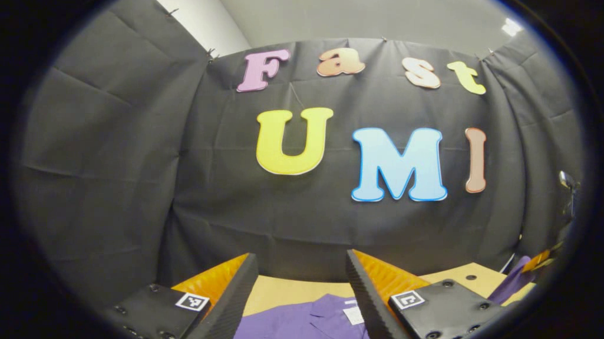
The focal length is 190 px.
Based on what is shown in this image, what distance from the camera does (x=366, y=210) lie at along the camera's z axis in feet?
2.144

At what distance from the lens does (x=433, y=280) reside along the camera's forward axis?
488mm

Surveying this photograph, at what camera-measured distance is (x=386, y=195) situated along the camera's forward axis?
64.9 centimetres

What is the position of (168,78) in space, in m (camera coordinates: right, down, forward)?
(-0.853, -0.661, 0.844)

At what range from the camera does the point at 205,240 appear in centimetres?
78.8

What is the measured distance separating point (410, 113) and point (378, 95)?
0.188 meters

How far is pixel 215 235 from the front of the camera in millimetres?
778

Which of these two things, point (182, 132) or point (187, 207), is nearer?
point (187, 207)

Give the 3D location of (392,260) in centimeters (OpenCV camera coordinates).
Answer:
(35.6, 40.6, 59.7)

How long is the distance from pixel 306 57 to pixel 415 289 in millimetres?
1307

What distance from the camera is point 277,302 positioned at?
44.5 cm

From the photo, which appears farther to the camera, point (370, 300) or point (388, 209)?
point (388, 209)

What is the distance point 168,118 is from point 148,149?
0.879 feet

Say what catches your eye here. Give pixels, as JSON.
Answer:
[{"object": "shirt", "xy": [307, 335]}, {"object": "neck label", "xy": [353, 314]}]

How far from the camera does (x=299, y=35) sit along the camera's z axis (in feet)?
7.792

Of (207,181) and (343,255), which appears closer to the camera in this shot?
(343,255)

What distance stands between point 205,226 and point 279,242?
396 millimetres

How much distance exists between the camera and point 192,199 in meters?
0.856
